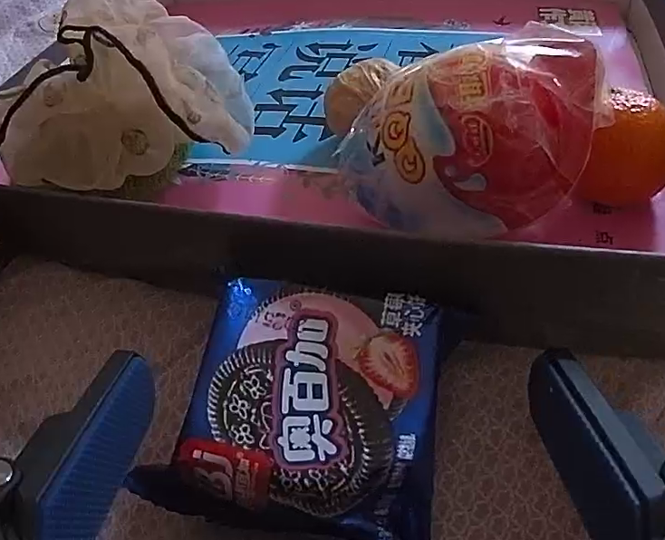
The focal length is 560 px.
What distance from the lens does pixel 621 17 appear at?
0.234 m

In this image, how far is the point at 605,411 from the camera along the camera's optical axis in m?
0.086

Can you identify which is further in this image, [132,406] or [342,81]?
[342,81]

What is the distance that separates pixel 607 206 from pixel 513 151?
0.058 m

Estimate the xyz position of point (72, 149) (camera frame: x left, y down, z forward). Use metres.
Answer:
(0.079, -0.034, 0.152)

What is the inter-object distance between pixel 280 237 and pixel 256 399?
0.041m

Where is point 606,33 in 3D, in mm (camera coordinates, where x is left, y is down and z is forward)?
(-132, -110, 227)

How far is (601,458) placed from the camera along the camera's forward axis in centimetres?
7.8

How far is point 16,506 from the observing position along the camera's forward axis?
2.67 inches

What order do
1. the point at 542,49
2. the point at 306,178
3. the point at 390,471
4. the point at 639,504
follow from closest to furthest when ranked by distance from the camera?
the point at 639,504, the point at 390,471, the point at 542,49, the point at 306,178

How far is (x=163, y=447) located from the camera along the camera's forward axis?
13.5 centimetres

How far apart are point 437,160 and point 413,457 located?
0.065m

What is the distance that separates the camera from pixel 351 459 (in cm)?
10.4

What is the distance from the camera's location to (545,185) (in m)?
0.120

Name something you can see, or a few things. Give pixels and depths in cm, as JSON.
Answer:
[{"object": "cream drawstring pouch", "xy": [107, 108], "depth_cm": 15.1}, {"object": "blue cookie packet", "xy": [315, 416], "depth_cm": 11.0}, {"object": "box", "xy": [351, 262], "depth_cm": 13.1}, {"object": "orange", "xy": [632, 153], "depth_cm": 13.8}]

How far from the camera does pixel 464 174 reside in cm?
12.3

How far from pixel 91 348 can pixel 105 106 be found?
72 millimetres

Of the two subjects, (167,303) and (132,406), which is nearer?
(132,406)
